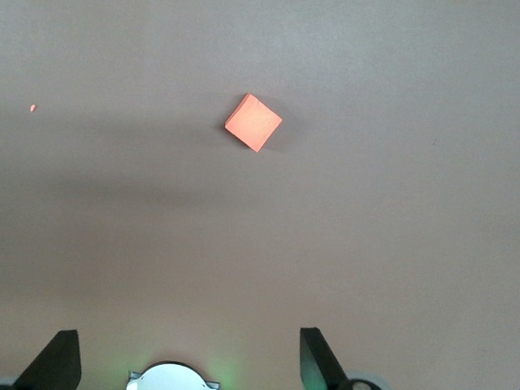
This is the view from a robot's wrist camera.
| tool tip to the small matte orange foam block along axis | 0.424 metres |
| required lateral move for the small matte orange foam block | right |
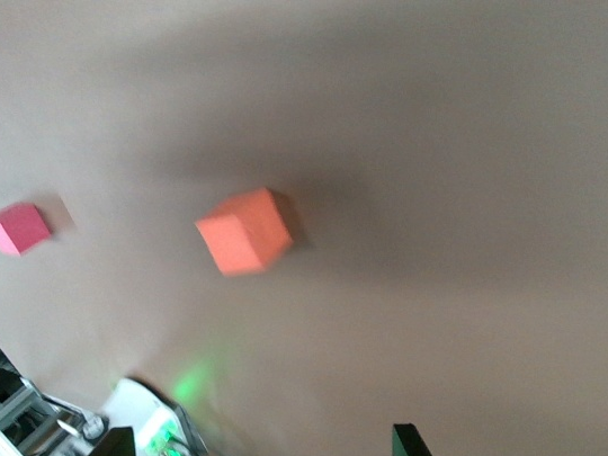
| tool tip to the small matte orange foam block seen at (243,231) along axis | 0.253 metres |
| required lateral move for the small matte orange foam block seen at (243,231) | left |
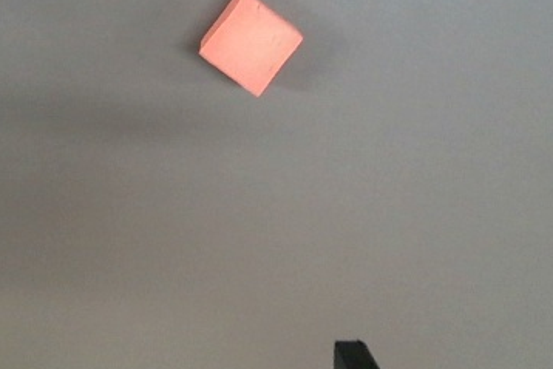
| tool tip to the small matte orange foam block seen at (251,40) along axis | 0.340 metres |
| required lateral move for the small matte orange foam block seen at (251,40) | right |
